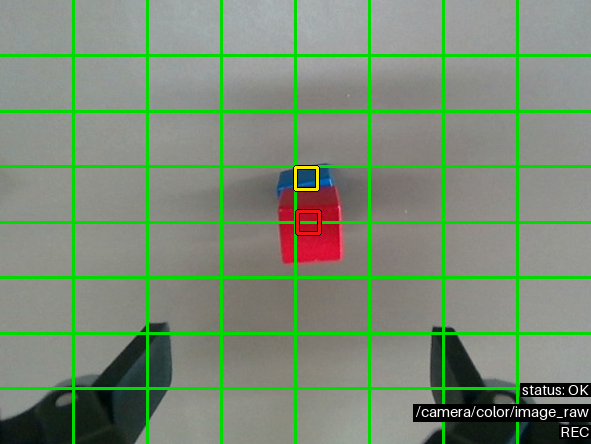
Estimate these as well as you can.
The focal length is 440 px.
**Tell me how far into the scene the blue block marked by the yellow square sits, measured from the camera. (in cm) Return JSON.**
{"answer_cm": 40.4}

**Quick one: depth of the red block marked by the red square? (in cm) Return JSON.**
{"answer_cm": 35.1}

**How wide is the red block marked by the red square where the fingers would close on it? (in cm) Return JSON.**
{"answer_cm": 4.8}

